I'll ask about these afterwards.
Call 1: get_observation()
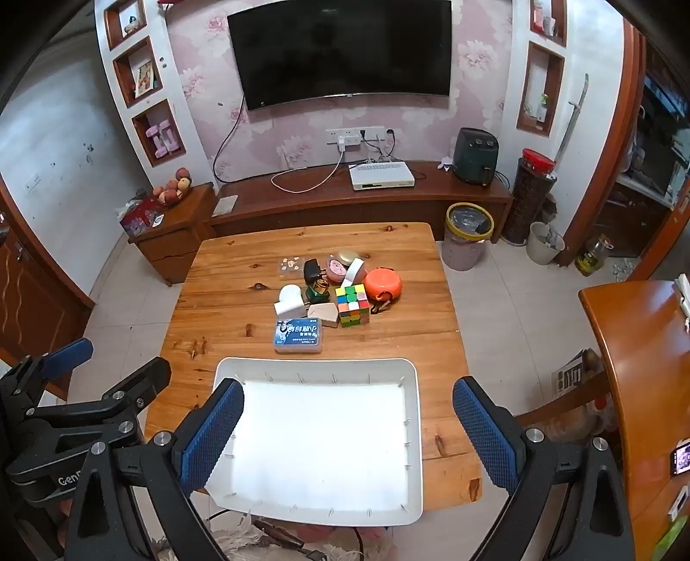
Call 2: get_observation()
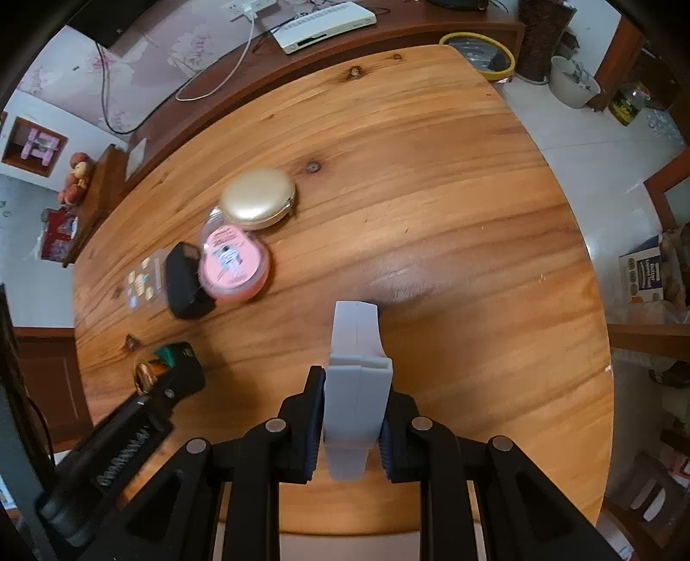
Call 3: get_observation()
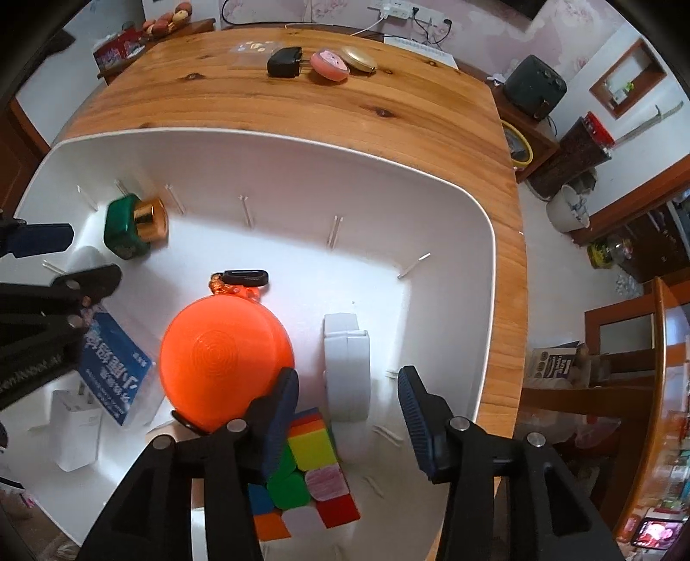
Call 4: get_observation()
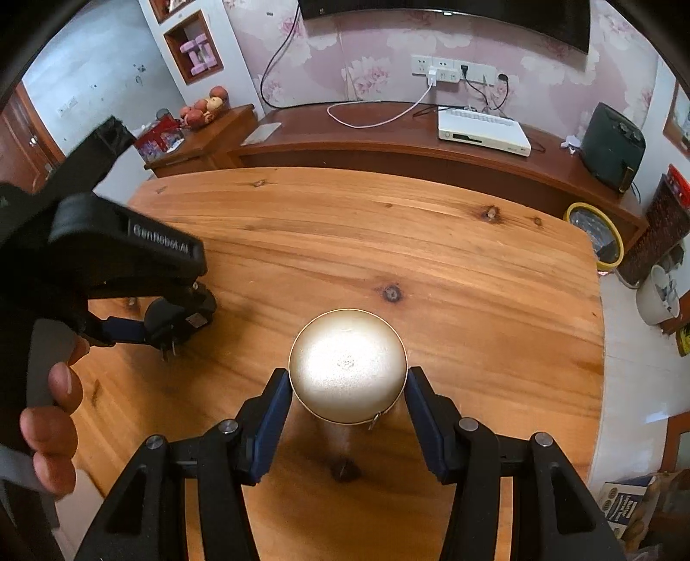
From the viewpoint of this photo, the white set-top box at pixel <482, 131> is 64.9 centimeters away.
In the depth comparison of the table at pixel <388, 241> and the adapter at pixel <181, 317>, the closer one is the adapter.
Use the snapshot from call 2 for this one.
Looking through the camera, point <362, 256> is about 16.3 centimeters away.
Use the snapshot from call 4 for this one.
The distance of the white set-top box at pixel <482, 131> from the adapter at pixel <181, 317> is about 93.3 centimeters.
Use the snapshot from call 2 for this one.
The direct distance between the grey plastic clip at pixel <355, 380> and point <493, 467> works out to 4.8 centimeters.
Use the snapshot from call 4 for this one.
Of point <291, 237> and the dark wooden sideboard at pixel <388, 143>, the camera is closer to point <291, 237>.
